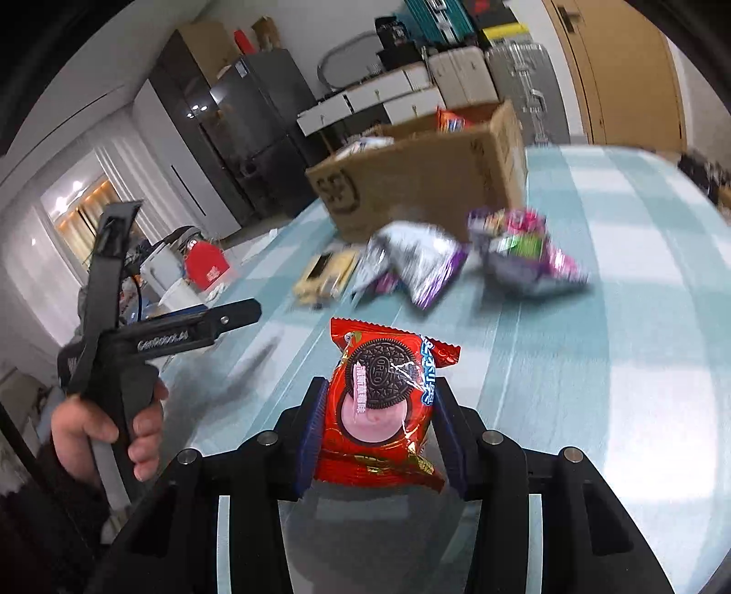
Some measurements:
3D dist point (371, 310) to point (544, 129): 175.2 cm
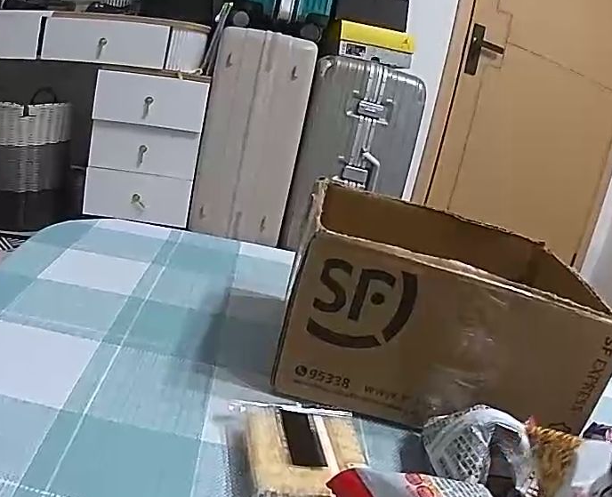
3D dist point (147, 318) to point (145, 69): 168.3 cm
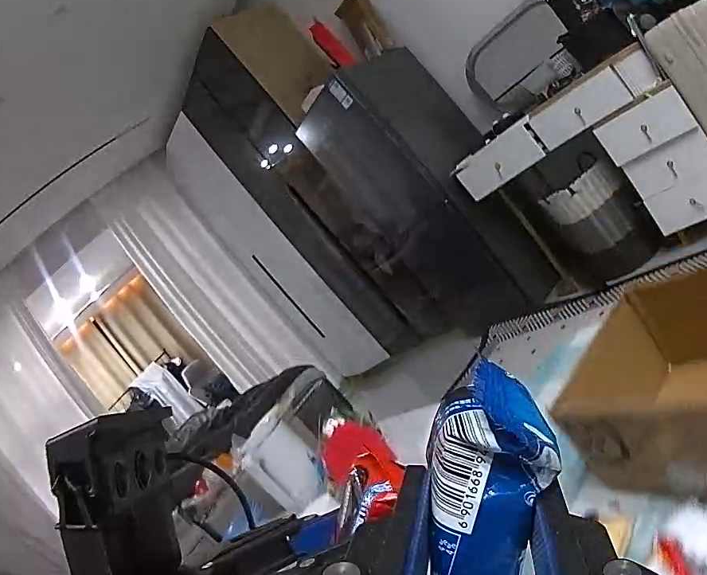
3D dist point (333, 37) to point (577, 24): 149.2 cm
